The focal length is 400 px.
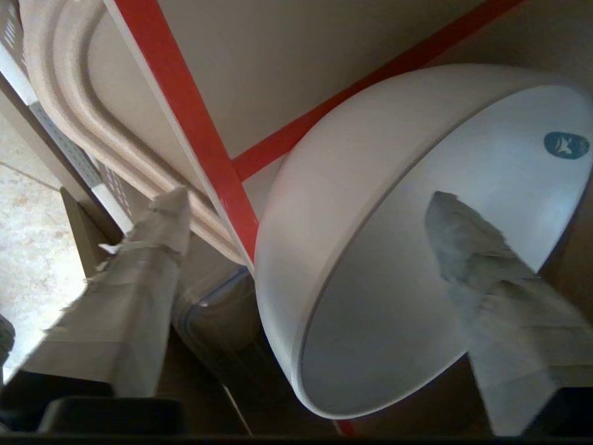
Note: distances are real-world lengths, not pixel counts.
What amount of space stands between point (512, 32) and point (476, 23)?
0.086 feet

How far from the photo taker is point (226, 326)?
0.497 metres

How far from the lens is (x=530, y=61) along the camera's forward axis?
0.637ft

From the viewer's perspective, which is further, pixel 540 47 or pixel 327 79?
pixel 540 47

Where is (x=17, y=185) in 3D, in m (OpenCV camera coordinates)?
(-0.398, -0.053, 0.549)

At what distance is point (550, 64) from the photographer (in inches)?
8.01

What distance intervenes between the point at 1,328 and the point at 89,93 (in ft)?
1.655

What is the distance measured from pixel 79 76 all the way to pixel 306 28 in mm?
121

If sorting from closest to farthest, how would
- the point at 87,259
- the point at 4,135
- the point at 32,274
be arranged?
the point at 87,259
the point at 4,135
the point at 32,274

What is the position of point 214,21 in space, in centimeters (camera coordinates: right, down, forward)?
(-2.2, -5.3, 10.6)

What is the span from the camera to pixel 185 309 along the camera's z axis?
45.2cm

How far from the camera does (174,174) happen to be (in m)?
0.229

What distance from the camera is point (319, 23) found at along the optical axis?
0.123 metres

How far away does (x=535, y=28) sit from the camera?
0.184 metres

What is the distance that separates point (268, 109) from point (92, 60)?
0.355ft

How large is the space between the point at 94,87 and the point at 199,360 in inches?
16.08

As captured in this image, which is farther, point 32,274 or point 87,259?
point 32,274

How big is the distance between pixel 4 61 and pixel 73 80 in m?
0.122

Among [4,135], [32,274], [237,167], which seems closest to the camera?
[237,167]

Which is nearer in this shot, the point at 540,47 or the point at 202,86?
the point at 202,86

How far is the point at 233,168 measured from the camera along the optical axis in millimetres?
135

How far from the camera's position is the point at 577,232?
0.326m

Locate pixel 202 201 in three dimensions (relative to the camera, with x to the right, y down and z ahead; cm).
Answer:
(-5.8, -1.3, 24.5)
